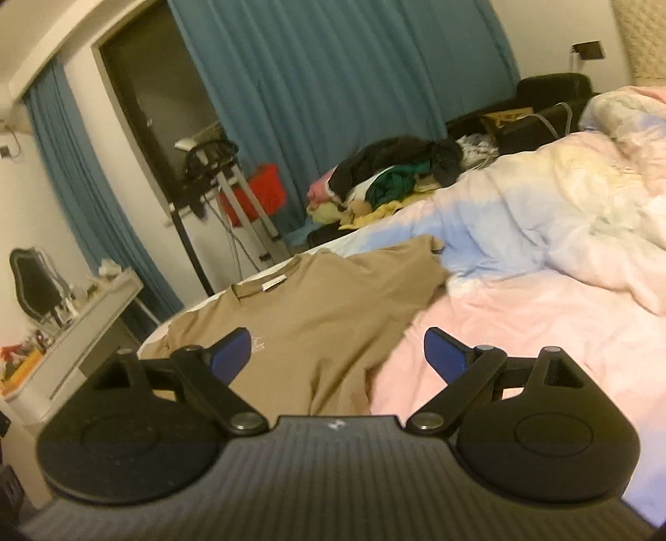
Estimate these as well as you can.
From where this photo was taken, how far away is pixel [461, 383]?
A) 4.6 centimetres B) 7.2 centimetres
B) 7.2 centimetres
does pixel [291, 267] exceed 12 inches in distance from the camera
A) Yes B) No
A) Yes
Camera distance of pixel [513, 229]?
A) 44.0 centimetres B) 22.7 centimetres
A) 44.0 centimetres
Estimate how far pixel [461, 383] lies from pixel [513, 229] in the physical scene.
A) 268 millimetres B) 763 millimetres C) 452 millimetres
C) 452 millimetres
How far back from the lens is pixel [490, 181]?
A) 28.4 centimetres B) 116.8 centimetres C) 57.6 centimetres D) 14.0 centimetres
C) 57.6 centimetres
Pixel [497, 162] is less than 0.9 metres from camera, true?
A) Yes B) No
A) Yes
